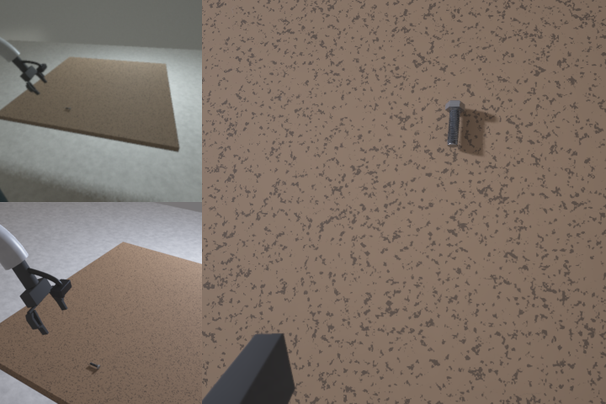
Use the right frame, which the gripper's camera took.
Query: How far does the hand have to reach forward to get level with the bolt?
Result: ~178 millimetres
